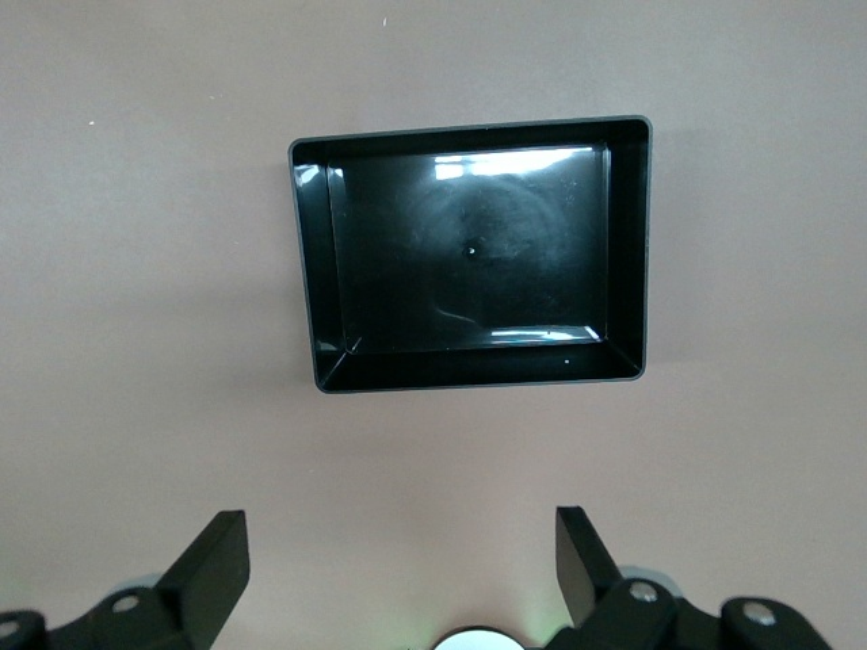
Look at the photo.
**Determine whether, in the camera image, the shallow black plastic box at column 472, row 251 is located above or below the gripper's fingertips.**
The shallow black plastic box at column 472, row 251 appears above the gripper's fingertips in the camera image.

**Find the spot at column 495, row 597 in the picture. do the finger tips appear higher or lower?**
The finger tips are higher in the picture.

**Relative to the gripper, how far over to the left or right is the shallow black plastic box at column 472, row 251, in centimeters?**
5.4 centimetres to the right.

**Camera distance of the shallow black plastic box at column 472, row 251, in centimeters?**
Its depth is about 57.9 centimetres.

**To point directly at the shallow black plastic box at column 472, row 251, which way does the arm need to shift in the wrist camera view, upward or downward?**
Looks like up.

